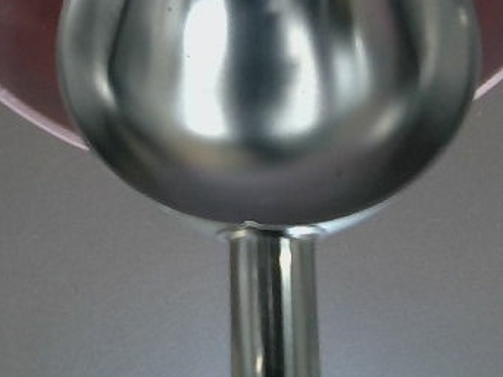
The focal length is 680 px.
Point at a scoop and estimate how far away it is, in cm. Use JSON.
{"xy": [269, 78], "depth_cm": 14.5}
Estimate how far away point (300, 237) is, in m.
0.126
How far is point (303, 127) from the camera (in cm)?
14.3
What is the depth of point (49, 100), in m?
0.202
